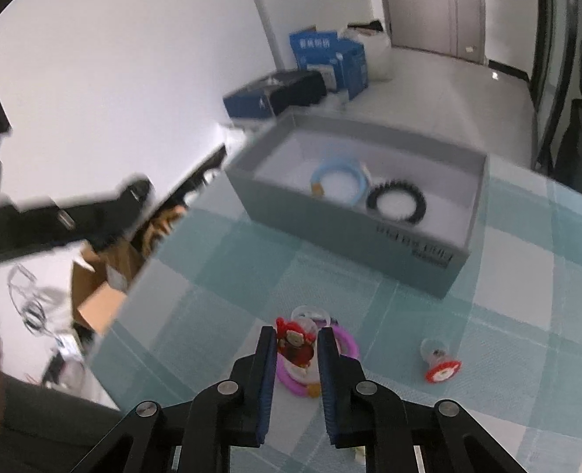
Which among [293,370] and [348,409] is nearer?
[348,409]

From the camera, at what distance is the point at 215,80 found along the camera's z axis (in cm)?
91.9

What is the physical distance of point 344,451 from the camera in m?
0.12

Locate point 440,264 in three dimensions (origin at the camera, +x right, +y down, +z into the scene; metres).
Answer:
(0.086, 0.015, 0.138)

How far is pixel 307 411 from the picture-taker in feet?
0.47

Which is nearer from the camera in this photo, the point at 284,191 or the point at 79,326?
the point at 284,191

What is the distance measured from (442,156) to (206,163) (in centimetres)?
98.3

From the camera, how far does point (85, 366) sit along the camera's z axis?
2.169 feet

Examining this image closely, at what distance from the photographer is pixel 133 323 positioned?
0.21 meters

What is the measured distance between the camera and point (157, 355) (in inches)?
7.52

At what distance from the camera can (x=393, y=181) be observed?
0.23m

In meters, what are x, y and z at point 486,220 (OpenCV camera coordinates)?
(0.169, -0.019, 0.190)

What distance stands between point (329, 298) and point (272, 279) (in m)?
0.05

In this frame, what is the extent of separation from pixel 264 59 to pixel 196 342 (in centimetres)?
124.7

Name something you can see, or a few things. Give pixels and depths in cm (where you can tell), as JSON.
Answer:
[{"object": "box", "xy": [334, 223], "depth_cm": 17.4}, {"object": "purple ring", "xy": [347, 342]}, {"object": "blue ring", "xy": [341, 176]}, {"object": "black tie", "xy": [396, 202]}, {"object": "red figure ornament", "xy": [293, 345], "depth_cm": 11.1}]

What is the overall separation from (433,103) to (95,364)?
150.6 centimetres

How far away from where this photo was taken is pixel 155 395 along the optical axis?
0.17 meters
